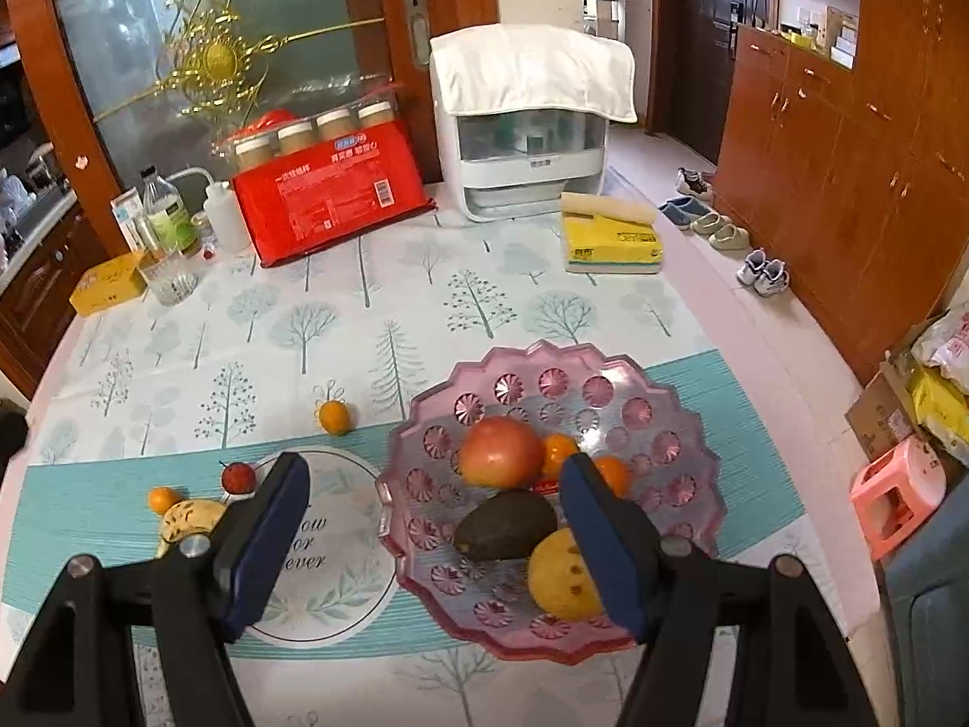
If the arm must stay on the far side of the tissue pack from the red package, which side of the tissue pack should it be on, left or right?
Right.
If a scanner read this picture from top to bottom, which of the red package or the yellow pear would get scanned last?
The yellow pear.
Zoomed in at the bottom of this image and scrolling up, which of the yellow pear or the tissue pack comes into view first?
The yellow pear.
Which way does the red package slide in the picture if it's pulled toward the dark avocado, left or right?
Right.
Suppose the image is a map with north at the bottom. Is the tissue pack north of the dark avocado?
No.
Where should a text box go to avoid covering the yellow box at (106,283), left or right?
Right.
